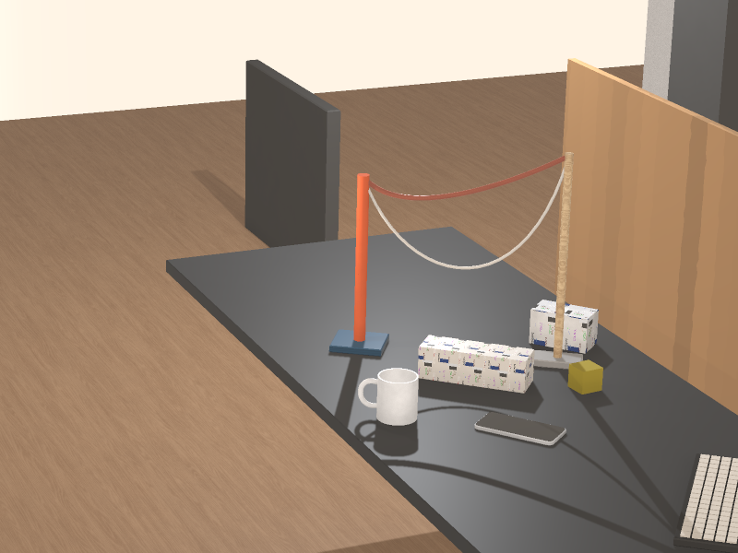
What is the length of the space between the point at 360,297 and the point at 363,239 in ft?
0.404

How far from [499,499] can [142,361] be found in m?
2.453

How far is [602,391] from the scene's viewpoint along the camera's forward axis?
4111 millimetres

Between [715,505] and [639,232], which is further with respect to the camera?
[639,232]

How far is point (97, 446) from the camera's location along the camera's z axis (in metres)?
5.380

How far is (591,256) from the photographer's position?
5071 mm

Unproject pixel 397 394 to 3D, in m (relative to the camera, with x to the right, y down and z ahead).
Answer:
(0.052, 0.217, 3.908)

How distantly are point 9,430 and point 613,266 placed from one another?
1629 mm

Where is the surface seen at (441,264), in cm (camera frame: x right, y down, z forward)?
(14.4, -2.5, 421.5)

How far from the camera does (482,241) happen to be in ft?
23.004

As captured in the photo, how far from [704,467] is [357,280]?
0.863 m

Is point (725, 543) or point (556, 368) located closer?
point (725, 543)

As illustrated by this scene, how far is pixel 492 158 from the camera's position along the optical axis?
26.107 ft

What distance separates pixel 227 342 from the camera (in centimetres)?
609.0

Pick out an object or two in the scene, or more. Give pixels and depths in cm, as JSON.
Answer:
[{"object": "phone", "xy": [520, 429], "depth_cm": 390.7}, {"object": "box", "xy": [476, 363], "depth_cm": 410.2}]

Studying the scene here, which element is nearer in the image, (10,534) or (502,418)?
(502,418)

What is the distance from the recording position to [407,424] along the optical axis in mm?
3934

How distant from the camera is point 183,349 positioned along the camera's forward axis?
602.7 centimetres
